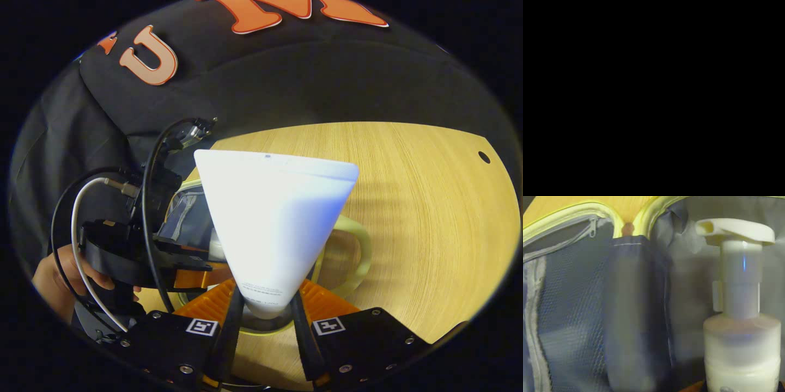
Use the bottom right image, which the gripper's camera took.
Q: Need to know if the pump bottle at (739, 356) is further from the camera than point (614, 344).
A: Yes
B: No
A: B: No
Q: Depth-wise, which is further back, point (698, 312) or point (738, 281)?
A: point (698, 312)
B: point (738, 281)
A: A: point (698, 312)
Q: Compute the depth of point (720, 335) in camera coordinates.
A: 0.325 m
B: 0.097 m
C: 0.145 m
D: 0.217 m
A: B: 0.097 m
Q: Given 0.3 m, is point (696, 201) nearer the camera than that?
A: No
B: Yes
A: B: Yes
